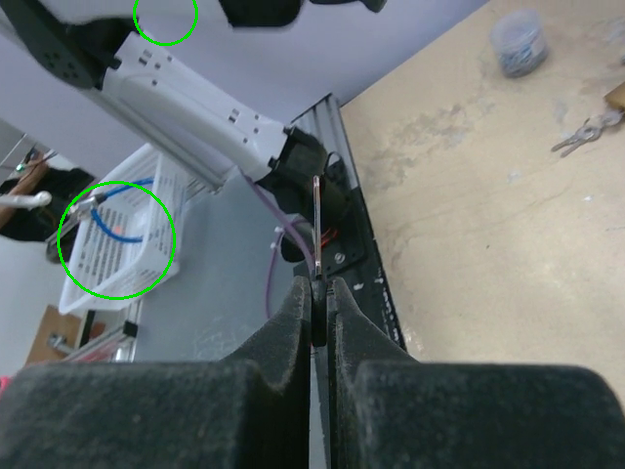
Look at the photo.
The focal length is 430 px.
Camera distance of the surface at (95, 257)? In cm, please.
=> That's 90.2 cm.
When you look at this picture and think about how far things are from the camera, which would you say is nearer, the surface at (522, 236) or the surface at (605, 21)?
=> That would be the surface at (522, 236).
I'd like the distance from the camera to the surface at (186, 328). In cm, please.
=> That's 71.0 cm.
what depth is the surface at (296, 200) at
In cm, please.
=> 52.7 cm from the camera.
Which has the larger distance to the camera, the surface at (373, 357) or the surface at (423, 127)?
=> The surface at (423, 127) is the farther one.
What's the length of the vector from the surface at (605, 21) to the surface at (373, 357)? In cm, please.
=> It comes to 60.4 cm.
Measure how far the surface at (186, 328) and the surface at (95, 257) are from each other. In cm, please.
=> About 33.2 cm apart.
